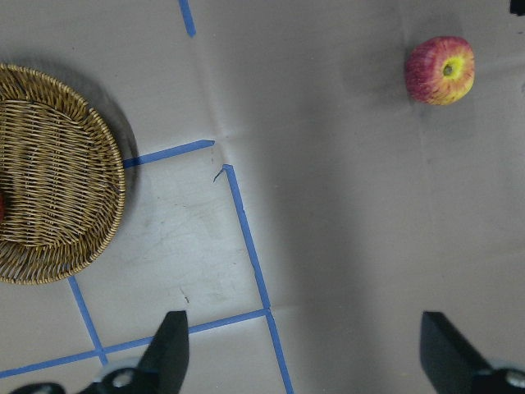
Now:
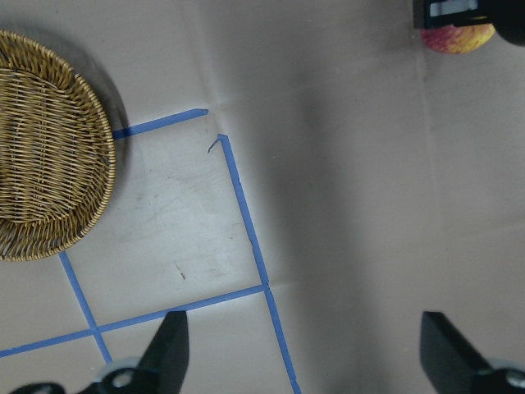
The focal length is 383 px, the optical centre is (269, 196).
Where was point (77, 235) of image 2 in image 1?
[86, 260]
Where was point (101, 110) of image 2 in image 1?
[113, 142]
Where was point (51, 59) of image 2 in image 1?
[67, 94]
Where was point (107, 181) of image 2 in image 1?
[116, 209]
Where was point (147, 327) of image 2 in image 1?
hidden
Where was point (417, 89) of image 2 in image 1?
[414, 123]
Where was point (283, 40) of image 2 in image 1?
[287, 77]
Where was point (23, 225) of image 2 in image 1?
[34, 249]
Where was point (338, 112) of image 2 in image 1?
[338, 145]
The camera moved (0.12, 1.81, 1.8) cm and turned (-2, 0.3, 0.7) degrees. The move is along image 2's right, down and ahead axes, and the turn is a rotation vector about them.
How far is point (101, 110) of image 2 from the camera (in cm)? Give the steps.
Match in image 1: (113, 142)
Lens distortion: small
With the camera's turn undone = (113, 142) rotated by (2, -0.3, -0.7) degrees = (109, 130)
Shift in y = 130 - 110 = 20 px
Pixels from centre = 130 - 196 = -66 px
Depth = (focal length * move down - pixels from centre * move ahead) / shift = (383 * 1.81 - (-66) * 1.8) / 20 = (693.23 - (-118.8)) / 20 = 812.03 / 20 = 40.6 cm
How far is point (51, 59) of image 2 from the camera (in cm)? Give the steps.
Match in image 1: (67, 94)
Lens distortion: small
With the camera's turn undone = (67, 94) rotated by (2, -0.3, -0.7) degrees = (61, 82)
Shift in y = 82 - 59 = 23 px
Pixels from centre = 82 - 196 = -114 px
Depth = (focal length * move down - pixels from centre * move ahead) / shift = (383 * 1.81 - (-114) * 1.8) / 23 = (693.23 - (-205.2)) / 23 = 898.43 / 23 = 39.1 cm
